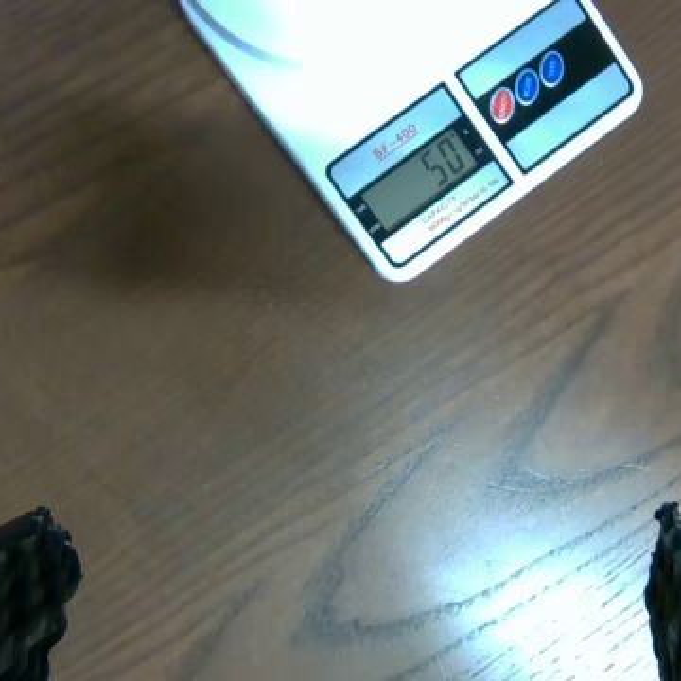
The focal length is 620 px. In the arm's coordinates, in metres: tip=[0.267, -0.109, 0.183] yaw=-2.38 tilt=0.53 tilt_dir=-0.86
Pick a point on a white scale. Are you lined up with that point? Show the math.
White scale: pixel (432, 101)
Spot straight below the gripper: (349, 445)
Gap right in the image ~ 0.034 m
Gap up in the image ~ 0.154 m
Image right, in the arm's axes = (cos(yaw), sin(yaw)) = (cos(-2.38), sin(-2.38)) = (-0.724, -0.690)
Image up, in the arm's axes = (-sin(yaw), cos(yaw)) = (0.690, -0.724)
Move = gap right * image right + gap up * image up = 0.034 * (-0.724, -0.690) + 0.154 * (0.690, -0.724) = (0.082, -0.135) m
Target = tip + move = (0.267, -0.109) + (0.082, -0.135) = (0.349, -0.244) m
Distance to move = sqrt(0.082**2 + (-0.135)**2) = 0.158 m
Lined up (within 0.02 m)? 0.158 >= 0.02, so no
